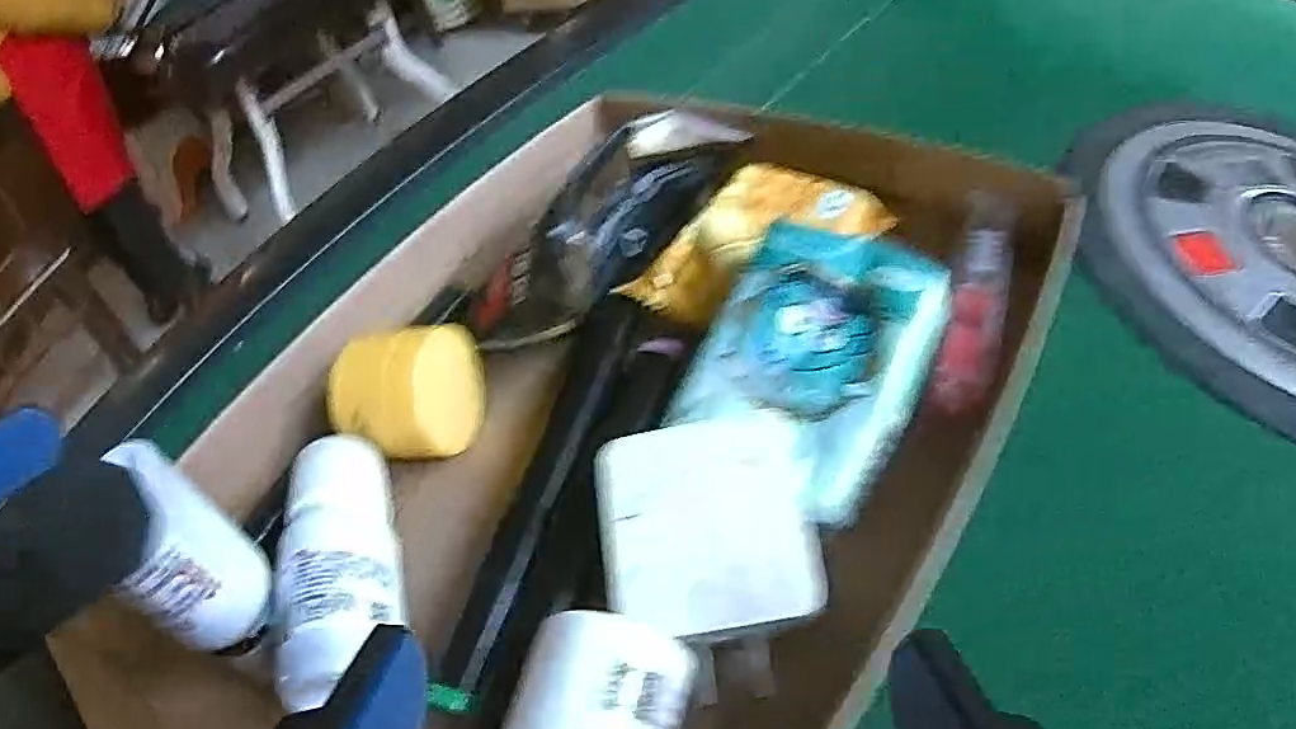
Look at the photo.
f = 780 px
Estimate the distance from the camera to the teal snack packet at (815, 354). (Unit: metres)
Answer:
roughly 0.198 m
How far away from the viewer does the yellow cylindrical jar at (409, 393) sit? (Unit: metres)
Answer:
roughly 0.210 m
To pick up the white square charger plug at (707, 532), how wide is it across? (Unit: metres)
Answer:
roughly 0.046 m
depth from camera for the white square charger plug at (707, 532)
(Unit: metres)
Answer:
roughly 0.169 m
